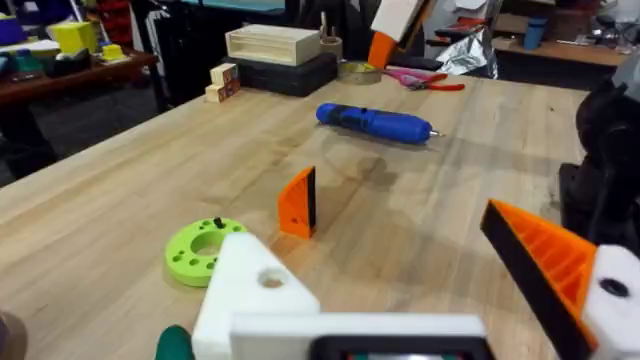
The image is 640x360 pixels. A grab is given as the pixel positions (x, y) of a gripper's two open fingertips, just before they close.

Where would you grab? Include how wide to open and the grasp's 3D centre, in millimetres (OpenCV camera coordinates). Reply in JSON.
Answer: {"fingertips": [[264, 189], [331, 199]], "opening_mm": 78, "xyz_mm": [-22, 12, 403]}

